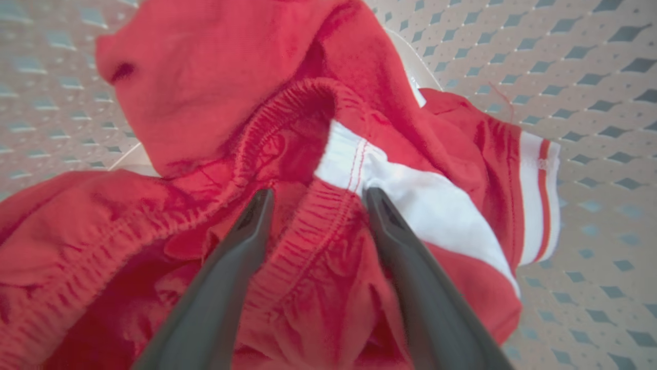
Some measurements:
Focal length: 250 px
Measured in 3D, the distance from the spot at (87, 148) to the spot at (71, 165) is one centimetre.
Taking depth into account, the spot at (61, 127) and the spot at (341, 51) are eleven centimetres apart.
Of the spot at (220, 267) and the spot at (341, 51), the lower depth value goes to the spot at (220, 267).
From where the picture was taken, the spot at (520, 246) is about eleven centimetres away.
